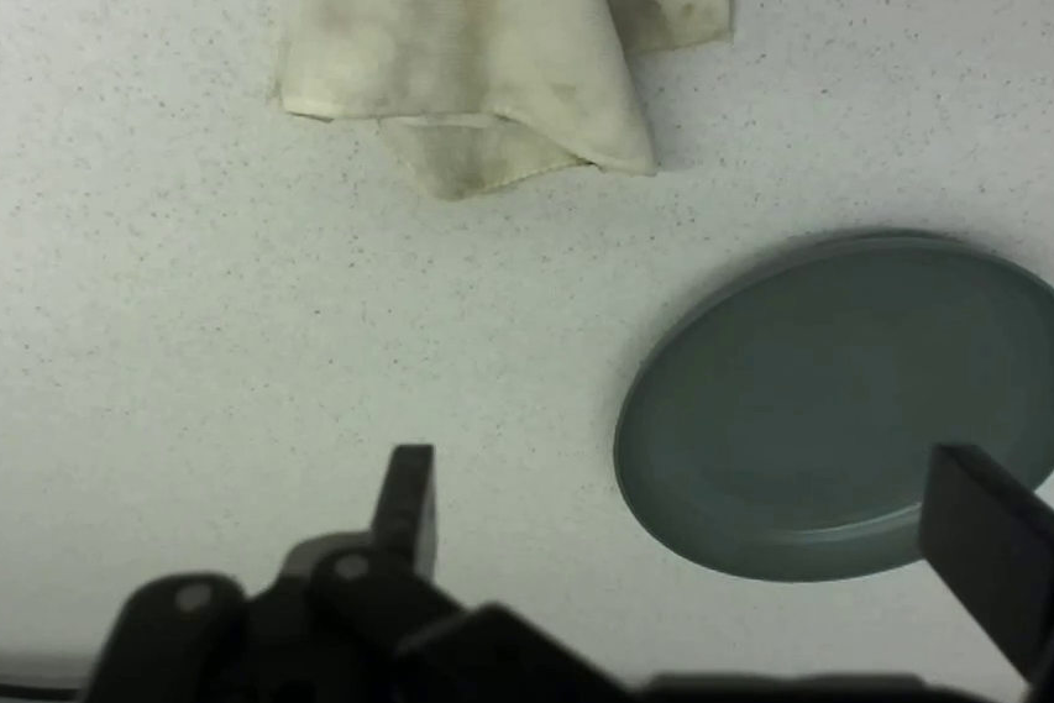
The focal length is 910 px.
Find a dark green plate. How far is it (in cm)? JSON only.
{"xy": [889, 345], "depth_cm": 50.0}
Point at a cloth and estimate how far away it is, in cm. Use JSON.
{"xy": [450, 42], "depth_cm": 33.8}
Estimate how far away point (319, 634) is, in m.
0.111
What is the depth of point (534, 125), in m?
0.382
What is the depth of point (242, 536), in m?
0.612
